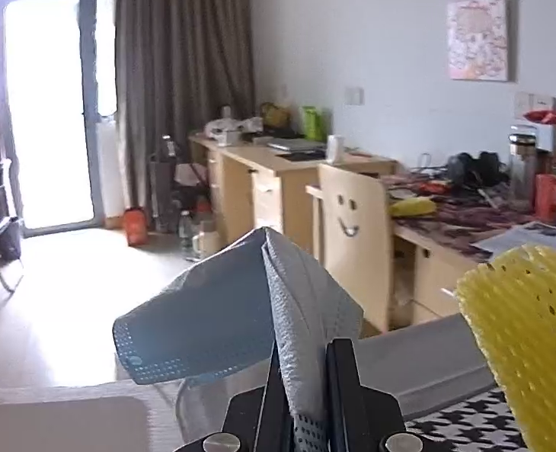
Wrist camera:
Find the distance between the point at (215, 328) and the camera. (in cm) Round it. It's roughly 16cm from the lens.
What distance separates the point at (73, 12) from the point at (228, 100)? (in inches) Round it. I get 60in.
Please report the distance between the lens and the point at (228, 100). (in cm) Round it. The camera is 376cm from the point at (228, 100).
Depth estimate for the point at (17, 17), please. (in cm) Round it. Looks like 313cm.
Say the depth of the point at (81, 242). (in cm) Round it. About 344cm.
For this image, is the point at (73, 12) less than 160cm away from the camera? nope
